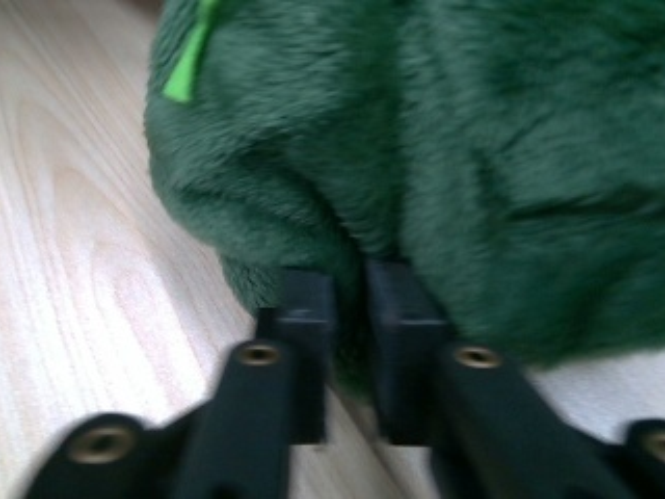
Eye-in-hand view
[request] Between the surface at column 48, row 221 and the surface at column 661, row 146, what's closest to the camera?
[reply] surface at column 661, row 146
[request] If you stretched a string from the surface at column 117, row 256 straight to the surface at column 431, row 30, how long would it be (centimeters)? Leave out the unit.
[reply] 10.7
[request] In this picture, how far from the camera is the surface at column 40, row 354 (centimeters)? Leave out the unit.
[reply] 12.2
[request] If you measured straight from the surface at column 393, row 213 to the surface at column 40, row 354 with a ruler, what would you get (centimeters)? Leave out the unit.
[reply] 10.7
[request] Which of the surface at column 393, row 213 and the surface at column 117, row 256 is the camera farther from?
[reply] surface at column 117, row 256
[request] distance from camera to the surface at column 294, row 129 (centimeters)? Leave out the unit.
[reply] 7.7
